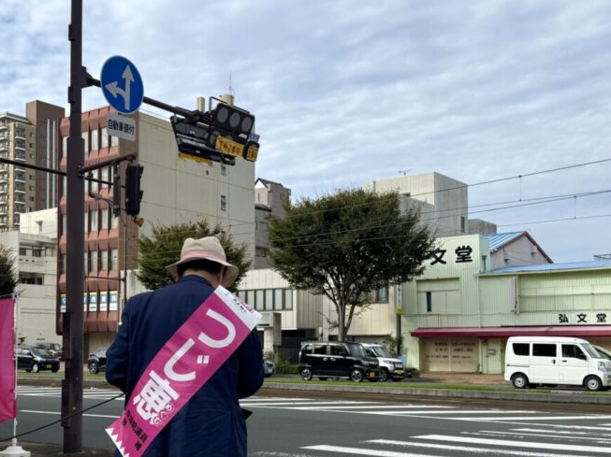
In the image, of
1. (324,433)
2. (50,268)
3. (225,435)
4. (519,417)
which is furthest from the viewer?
(50,268)

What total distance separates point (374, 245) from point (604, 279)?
11.8 meters

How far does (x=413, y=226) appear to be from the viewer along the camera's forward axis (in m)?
41.4

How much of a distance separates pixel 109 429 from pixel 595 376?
28.6 m

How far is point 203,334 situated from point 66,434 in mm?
8968

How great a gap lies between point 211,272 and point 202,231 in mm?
39710

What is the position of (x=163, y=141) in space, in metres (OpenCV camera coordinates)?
(-12.03, -7.29, 67.32)

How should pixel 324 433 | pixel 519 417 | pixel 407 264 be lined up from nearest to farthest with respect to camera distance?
pixel 324 433 < pixel 519 417 < pixel 407 264

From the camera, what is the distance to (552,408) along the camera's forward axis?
2224cm

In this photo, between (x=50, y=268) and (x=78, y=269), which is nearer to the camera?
(x=78, y=269)

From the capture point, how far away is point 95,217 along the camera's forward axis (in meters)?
63.8

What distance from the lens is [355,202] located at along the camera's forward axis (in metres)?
40.8

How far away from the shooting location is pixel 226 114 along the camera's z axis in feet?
46.0

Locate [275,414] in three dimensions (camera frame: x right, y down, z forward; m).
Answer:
(-0.72, 4.46, 18.77)

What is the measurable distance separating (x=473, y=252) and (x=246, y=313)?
143 feet

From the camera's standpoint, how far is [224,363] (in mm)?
2872

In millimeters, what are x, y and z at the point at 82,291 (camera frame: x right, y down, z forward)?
(-3230, 905, 11321)

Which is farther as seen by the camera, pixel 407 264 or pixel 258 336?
pixel 407 264

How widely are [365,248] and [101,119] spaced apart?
31945 mm

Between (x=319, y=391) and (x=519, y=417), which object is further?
(x=319, y=391)

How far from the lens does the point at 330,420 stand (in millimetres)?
17423

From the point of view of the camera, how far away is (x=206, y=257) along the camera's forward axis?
122 inches

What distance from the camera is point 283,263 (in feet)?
139
